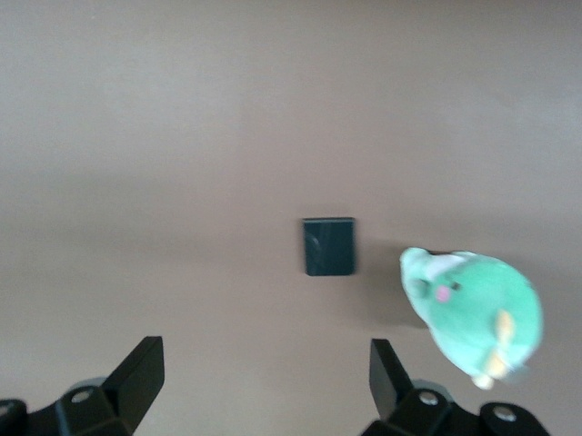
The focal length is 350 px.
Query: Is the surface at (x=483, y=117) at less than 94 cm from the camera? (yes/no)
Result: Yes
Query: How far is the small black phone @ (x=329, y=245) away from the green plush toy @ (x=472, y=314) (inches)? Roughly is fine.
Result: roughly 9 in
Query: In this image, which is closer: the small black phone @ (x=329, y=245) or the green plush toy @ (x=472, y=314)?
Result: the green plush toy
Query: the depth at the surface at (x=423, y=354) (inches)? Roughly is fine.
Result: Its depth is about 21 in.
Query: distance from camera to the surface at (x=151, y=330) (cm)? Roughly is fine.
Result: 58 cm or so.
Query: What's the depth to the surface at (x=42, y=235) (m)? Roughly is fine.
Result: Maybe 0.56 m.
